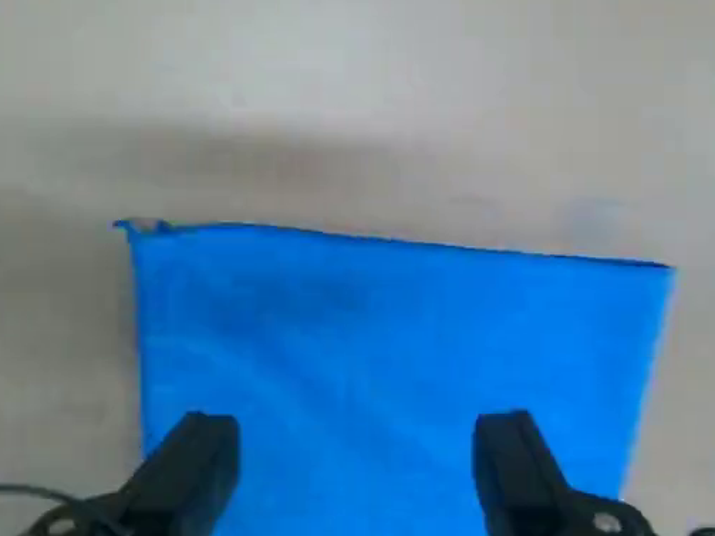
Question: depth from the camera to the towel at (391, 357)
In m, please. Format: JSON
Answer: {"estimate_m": 0.395}

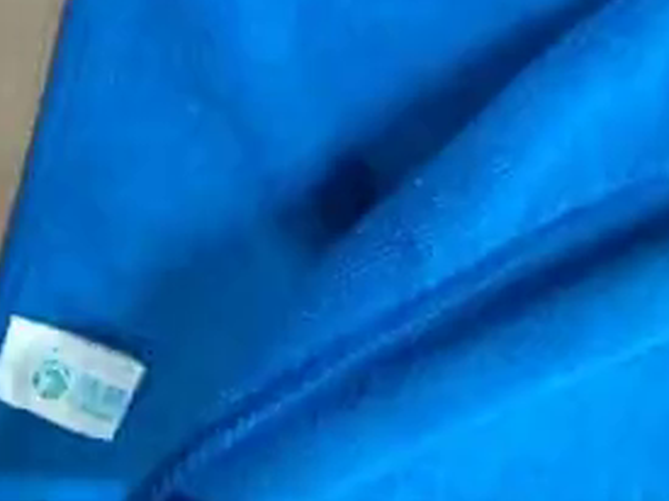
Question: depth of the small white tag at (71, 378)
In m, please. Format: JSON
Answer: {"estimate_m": 0.222}

